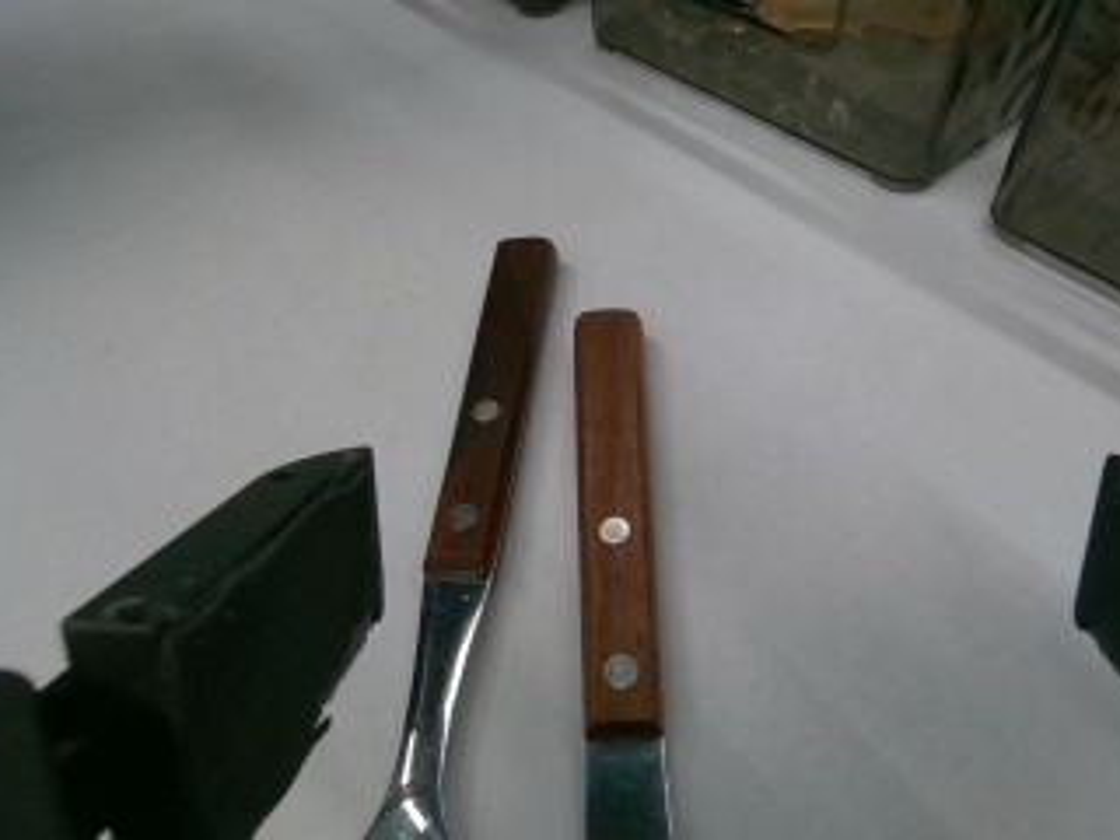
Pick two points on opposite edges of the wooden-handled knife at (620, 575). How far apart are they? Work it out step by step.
Real size ~ 1.3 cm
Edges: (583, 576), (653, 575)
Apparent size = sqrt((653 - 583)**2 + (576 - 575)**2) = 70 px
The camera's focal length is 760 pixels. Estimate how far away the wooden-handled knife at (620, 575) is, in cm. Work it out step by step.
Depth = focal length * real size / apparent size = 760 * 1.3 / 70 = 14.1 cm
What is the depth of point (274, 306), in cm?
20.3
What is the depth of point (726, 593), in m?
0.144
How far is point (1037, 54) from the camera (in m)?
0.224
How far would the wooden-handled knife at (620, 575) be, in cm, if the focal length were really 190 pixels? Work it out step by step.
Depth = focal length * real size / apparent size = 190 * 1.3 / 70 = 3.5 cm
